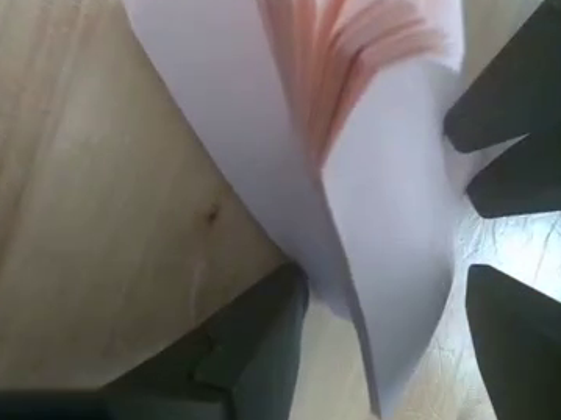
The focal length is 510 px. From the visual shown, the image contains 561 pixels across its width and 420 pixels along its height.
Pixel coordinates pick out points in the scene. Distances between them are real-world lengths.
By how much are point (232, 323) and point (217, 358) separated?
0.011m

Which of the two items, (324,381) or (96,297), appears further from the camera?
(324,381)

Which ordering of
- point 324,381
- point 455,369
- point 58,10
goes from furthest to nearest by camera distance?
1. point 455,369
2. point 324,381
3. point 58,10

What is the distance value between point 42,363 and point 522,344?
7.9 centimetres

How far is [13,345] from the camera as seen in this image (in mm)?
86

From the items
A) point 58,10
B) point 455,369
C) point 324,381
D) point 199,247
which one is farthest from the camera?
point 455,369

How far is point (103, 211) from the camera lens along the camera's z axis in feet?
0.288

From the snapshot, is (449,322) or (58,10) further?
(449,322)

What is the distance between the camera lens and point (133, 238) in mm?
91

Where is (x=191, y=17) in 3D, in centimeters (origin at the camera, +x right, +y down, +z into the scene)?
(-1.4, -3.2, 8.6)

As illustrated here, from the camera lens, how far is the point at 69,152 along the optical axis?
83mm

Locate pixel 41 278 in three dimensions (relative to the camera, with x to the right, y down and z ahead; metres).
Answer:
(-0.038, 0.011, 0.086)

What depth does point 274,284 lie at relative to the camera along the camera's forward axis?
0.308ft

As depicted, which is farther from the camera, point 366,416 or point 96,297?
point 366,416

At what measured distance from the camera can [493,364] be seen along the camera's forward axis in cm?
8.8

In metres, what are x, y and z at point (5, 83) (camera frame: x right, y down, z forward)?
(-0.039, -0.018, 0.077)

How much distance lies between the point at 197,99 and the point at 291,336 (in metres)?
0.046

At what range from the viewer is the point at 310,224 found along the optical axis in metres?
0.102

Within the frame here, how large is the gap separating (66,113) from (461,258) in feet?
0.343

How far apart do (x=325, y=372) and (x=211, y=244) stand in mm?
46

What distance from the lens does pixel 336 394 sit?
12.6 cm

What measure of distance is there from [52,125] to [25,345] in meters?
0.037

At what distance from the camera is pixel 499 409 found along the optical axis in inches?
3.39
